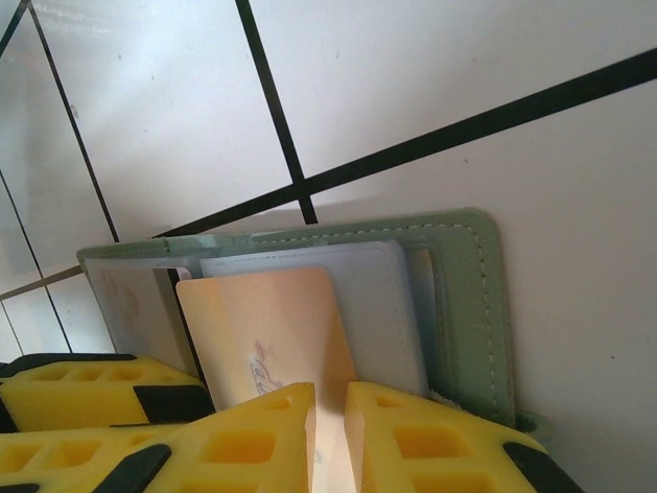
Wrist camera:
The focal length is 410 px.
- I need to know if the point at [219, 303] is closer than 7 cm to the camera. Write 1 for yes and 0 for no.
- 0
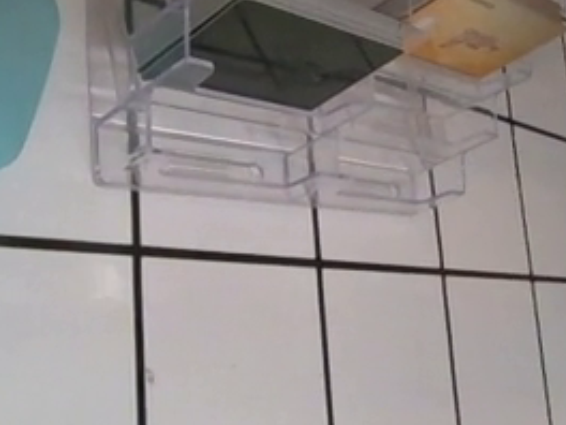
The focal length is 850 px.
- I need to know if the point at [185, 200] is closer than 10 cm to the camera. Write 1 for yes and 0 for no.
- 0
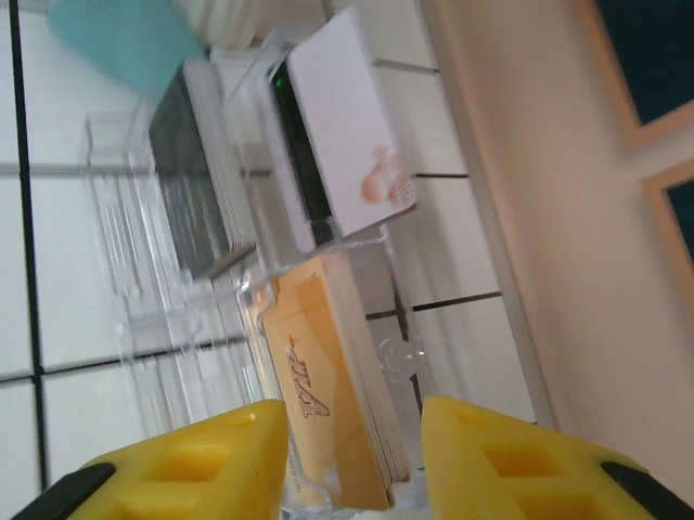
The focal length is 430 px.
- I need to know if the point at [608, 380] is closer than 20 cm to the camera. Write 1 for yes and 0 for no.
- 0
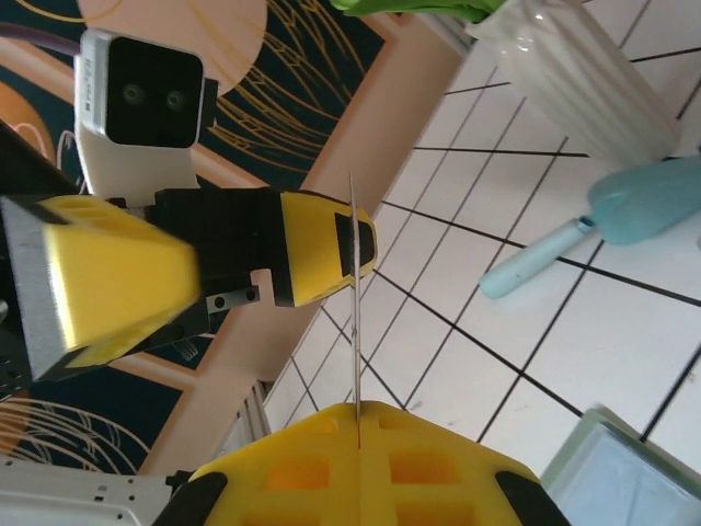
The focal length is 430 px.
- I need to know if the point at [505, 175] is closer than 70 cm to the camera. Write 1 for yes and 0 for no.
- 1
